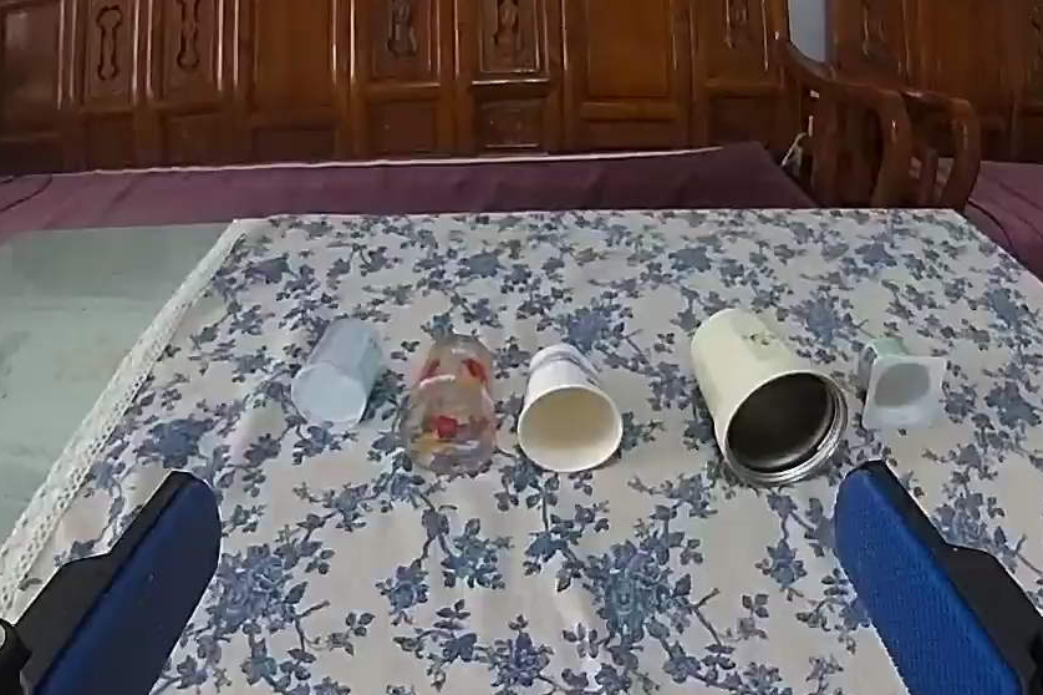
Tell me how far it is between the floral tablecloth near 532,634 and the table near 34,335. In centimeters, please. 62.9 centimeters
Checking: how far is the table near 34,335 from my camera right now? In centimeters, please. 70.1 centimeters
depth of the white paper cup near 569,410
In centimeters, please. 51.9 centimeters
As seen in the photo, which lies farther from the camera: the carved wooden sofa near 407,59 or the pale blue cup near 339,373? the carved wooden sofa
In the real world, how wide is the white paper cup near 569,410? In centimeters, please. 7.0 centimeters
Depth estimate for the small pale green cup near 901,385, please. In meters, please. 0.544 meters
